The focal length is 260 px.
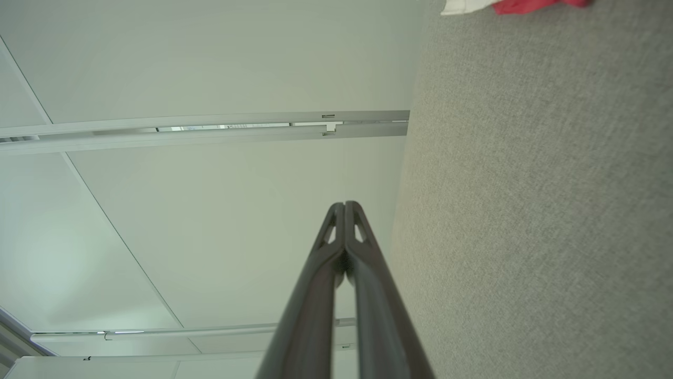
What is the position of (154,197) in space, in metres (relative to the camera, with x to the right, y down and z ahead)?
(-0.545, 0.026, 0.761)

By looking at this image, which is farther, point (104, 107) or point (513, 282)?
point (104, 107)

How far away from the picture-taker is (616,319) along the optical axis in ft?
0.373

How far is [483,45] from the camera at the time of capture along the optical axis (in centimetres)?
19.9

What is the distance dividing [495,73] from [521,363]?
20.6 centimetres

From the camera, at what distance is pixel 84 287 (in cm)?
95.5

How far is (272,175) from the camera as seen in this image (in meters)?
0.760

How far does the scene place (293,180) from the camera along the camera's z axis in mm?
776

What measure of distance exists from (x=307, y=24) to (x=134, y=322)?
1.362 m

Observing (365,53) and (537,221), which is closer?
(537,221)

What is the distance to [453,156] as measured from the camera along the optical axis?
0.252 meters

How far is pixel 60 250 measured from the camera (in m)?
0.846

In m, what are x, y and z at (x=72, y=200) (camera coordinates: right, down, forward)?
(-0.796, 0.034, 0.744)

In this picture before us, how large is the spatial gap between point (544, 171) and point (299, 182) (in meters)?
0.676

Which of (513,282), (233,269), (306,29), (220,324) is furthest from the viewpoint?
(220,324)

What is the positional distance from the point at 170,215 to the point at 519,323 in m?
0.898

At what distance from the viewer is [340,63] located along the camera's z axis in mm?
625
